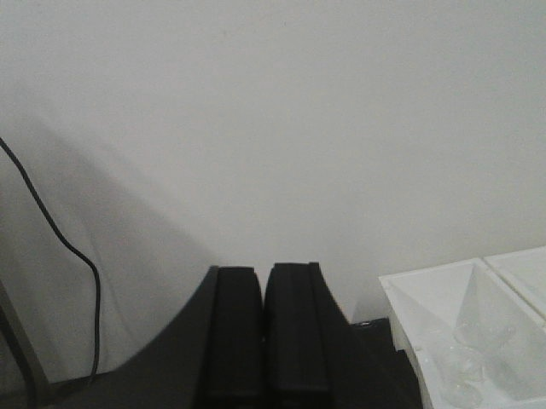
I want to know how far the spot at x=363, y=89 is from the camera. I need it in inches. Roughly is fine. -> 25 in
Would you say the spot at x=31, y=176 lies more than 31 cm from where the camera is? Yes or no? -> yes
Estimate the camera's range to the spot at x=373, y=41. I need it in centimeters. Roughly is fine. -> 63 cm
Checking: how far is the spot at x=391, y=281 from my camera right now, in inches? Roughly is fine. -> 26 in
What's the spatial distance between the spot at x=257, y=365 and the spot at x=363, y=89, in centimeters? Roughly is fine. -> 61 cm
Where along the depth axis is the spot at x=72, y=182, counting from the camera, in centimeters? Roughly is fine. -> 70 cm
